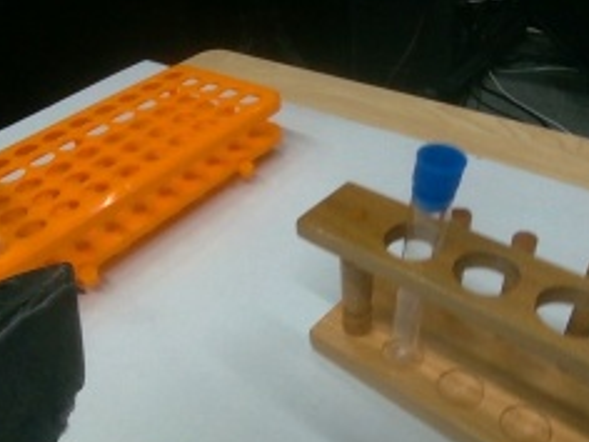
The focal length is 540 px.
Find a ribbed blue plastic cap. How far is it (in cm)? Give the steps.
Pixel: (442, 161)
Opposite edges: (432, 211), (444, 145)
Apparent size = sqrt((444 - 432)^2 + (211 - 145)^2) = 67 px
Actual size ≈ 2.2 cm
Depth = focal length * actual size / apparent size = 540 * 2.2 / 67 = 17.7 cm
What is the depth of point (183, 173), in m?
0.35
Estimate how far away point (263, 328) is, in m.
0.29
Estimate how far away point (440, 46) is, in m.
1.56
